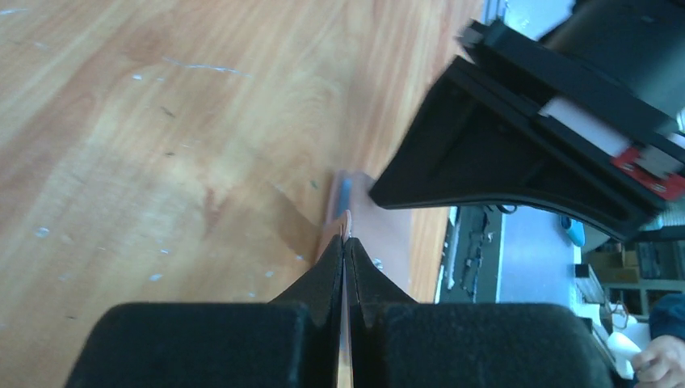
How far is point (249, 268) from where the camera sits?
6.72 inches

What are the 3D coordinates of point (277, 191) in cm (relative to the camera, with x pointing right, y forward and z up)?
(-3.9, 18.9, 0.3)

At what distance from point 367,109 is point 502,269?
0.879ft

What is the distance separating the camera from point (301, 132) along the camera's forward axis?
20.7 cm

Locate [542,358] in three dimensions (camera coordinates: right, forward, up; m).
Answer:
(0.017, 0.031, -0.014)

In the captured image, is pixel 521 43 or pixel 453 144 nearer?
pixel 521 43

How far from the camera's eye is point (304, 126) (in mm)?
210

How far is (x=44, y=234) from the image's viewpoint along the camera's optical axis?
11.6cm

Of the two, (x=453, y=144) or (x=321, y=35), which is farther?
(x=321, y=35)

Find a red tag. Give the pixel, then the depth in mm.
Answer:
(669, 187), 106 mm

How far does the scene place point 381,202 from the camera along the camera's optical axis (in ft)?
0.635

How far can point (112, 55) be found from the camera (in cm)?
13.8

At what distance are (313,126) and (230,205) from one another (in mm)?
75

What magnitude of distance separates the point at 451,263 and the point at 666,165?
0.763 ft

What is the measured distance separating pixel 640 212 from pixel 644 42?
0.060 meters

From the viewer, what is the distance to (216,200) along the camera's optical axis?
16.3 cm

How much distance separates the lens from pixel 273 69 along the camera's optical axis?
0.198 meters

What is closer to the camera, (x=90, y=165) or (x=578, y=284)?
(x=90, y=165)
